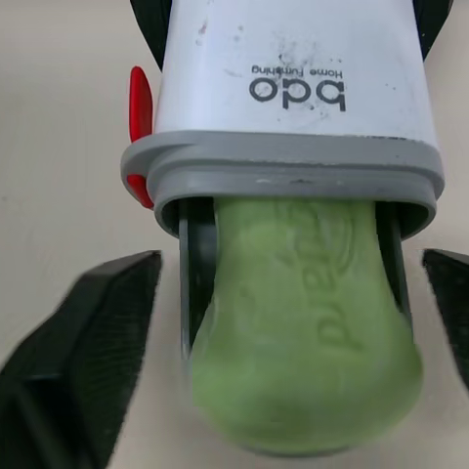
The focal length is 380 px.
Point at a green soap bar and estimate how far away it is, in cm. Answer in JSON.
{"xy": [308, 366], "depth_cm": 7.2}
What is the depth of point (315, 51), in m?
0.09
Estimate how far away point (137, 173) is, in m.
0.09
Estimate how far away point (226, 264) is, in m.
0.08
